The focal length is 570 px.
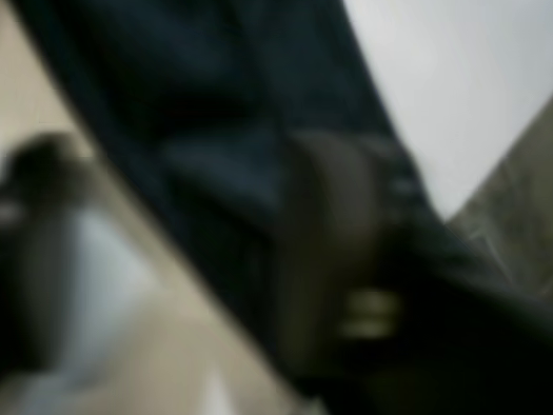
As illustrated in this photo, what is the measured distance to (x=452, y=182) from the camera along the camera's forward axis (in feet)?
0.590

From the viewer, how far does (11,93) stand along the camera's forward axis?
0.347 feet

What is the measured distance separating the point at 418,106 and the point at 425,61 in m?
0.014

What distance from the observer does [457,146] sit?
181 mm

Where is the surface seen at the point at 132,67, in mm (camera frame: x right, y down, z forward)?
(-29, -28, 112)

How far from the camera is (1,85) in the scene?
4.15 inches

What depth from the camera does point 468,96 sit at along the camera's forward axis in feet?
0.602

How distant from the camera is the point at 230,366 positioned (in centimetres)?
13.2

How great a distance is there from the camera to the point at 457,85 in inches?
7.15

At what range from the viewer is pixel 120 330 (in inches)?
4.59

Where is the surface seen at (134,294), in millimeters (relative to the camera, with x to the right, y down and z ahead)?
(-29, 18, 115)

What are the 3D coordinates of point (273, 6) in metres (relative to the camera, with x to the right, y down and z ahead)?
(-0.001, -0.045, 0.130)

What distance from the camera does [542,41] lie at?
202 mm
